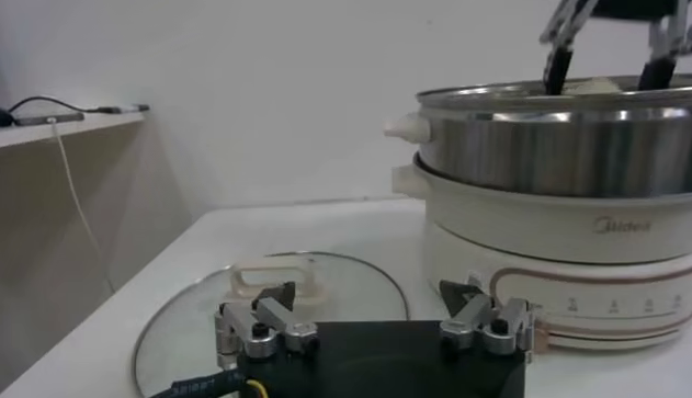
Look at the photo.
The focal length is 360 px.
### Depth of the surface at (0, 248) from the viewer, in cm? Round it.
~84 centimetres.

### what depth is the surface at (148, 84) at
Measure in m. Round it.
~0.71 metres.

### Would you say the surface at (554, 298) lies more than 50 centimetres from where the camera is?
No.

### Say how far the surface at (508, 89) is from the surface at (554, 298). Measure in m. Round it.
~0.31 metres.

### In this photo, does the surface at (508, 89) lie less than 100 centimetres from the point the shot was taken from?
Yes.

